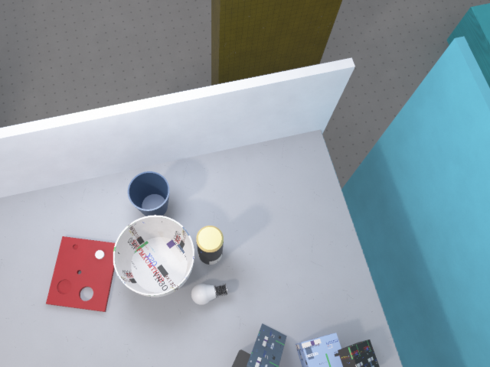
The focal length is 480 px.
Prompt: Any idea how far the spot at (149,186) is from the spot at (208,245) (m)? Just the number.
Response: 0.220

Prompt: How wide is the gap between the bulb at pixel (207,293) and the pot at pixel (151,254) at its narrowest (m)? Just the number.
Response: 0.022

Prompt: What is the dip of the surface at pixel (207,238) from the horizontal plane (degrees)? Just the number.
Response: 0

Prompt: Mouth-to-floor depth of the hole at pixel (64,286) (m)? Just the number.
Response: 0.005

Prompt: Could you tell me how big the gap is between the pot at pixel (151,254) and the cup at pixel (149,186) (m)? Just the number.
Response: 0.011

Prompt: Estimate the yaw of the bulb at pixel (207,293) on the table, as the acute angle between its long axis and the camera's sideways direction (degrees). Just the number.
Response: 12

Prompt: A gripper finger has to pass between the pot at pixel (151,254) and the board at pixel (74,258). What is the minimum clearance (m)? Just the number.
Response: 0.027

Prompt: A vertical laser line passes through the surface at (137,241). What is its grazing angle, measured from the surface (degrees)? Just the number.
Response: 16

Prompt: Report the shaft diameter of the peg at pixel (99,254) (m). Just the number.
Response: 0.018

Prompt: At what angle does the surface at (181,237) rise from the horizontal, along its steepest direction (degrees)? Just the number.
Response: 79

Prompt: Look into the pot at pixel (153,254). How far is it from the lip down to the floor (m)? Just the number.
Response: 0.104

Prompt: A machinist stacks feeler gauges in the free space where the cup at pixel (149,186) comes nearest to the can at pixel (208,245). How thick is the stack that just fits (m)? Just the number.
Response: 0.096

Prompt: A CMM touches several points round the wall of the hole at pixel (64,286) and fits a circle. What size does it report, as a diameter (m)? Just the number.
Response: 0.031

